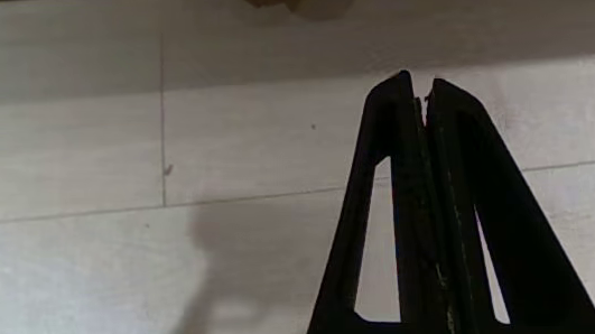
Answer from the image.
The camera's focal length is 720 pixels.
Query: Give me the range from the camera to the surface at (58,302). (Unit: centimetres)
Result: 70.0 cm from the camera.
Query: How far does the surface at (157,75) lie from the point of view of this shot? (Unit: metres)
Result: The depth is 0.771 m.
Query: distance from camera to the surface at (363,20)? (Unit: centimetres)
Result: Roughly 78.2 cm.
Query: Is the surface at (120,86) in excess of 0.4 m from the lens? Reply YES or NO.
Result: YES
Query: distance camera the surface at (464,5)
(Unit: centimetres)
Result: Approximately 78.3 cm.
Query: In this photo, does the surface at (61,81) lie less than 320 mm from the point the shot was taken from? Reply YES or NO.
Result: NO
